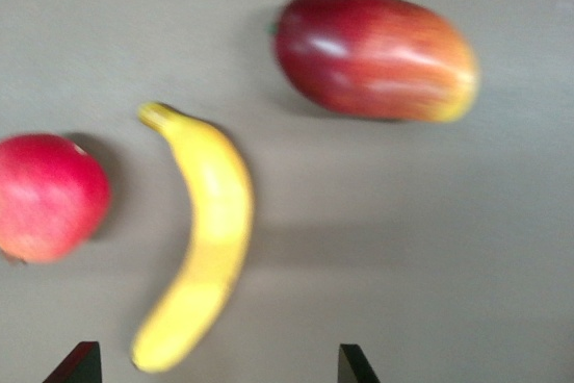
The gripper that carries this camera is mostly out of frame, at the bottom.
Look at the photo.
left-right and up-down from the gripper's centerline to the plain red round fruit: Left 105 millimetres, up 64 millimetres
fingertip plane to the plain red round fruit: 65 millimetres
